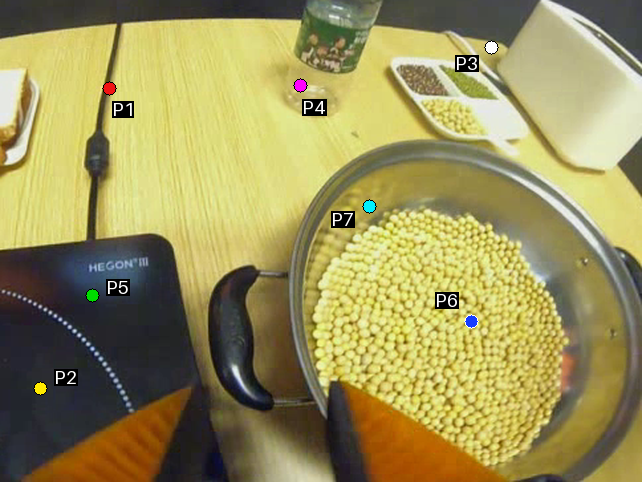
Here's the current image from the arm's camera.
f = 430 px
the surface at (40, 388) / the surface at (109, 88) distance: 12.7 inches
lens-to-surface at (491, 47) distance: 25.8 inches
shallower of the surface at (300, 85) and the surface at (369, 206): the surface at (369, 206)
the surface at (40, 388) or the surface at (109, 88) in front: the surface at (40, 388)
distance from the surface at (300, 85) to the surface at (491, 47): 19.8 inches
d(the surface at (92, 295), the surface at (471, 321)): 9.9 inches
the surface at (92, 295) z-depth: 7.5 inches
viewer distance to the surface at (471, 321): 11.5 inches
